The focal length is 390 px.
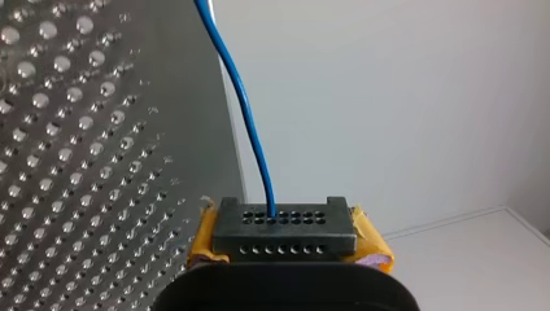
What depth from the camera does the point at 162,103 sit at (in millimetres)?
261

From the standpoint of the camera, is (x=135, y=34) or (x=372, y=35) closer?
(x=135, y=34)

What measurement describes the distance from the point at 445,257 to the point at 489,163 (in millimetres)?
350

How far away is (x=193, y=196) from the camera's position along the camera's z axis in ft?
1.002

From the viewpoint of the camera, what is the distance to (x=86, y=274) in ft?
1.048

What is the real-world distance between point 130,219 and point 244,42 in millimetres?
678

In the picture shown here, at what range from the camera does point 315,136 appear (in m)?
1.082

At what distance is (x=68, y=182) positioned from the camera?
274 millimetres

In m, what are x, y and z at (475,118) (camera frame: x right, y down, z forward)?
(0.609, -0.147, 1.202)

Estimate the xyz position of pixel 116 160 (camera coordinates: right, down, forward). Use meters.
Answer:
(-0.112, -0.005, 0.274)

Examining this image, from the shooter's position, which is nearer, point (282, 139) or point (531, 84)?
point (282, 139)

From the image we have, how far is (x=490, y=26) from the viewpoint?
1.047 meters

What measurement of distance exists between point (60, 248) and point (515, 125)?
1.349 m

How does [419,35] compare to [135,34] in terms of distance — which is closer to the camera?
[135,34]

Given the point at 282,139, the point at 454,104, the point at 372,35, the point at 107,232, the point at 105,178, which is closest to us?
the point at 105,178

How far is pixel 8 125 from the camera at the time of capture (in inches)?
9.61

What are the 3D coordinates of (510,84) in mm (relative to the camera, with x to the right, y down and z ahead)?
(697, -244, 1170)

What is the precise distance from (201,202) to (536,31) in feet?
3.881

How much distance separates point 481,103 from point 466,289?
1.834 feet

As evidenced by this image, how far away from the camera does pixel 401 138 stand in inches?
45.91

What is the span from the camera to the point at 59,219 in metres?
0.287

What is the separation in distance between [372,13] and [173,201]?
0.809 metres

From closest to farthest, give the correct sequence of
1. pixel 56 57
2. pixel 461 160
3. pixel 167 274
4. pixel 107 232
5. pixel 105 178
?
pixel 56 57 < pixel 105 178 < pixel 107 232 < pixel 167 274 < pixel 461 160
